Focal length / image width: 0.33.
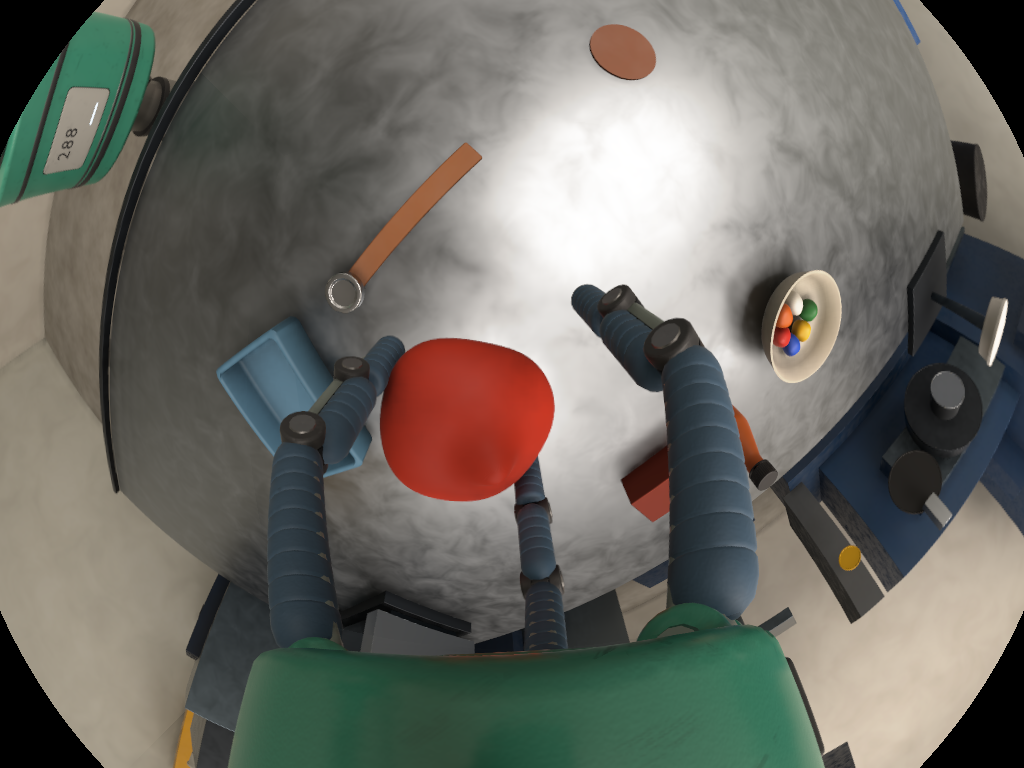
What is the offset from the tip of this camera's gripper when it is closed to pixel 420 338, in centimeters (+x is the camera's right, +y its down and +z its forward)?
(-8.8, -4.5, 16.7)

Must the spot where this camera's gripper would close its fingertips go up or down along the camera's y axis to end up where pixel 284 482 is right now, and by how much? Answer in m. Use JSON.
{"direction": "down", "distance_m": 0.026}

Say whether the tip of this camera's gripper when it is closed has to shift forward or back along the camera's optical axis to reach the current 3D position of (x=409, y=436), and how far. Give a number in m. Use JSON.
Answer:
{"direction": "back", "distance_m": 0.034}

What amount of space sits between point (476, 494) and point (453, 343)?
0.073 metres

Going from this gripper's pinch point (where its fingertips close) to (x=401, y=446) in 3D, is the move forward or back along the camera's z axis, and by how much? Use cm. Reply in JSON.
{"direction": "back", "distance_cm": 3.1}

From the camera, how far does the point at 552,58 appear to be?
0.674ft

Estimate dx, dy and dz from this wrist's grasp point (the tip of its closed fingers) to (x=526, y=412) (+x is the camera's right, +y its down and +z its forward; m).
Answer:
(0.012, 0.013, -0.022)

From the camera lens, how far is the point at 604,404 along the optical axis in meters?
0.386

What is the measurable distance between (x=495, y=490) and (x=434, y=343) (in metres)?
0.077

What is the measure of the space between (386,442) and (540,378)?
0.246 feet

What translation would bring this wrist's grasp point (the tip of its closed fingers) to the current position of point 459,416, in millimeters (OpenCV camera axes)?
(-15, 14, -36)

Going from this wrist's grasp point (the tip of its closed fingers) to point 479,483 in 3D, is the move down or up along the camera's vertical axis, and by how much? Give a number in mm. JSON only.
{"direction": "down", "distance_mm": 42}

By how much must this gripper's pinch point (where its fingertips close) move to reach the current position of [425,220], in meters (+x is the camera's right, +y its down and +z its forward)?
(-0.074, -0.149, 0.111)

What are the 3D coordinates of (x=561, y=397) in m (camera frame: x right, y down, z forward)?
(0.056, 0.015, 0.377)

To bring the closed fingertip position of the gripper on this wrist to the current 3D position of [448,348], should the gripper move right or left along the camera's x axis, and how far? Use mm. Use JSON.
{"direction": "left", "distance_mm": 20}

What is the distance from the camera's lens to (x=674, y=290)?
32.3 cm

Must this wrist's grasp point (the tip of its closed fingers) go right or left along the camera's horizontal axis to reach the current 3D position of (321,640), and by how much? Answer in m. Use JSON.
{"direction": "left", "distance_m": 0.028}

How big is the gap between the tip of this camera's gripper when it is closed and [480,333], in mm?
178

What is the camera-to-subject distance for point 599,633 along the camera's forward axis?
5.085 feet

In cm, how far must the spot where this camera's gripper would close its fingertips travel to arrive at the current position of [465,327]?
17.8
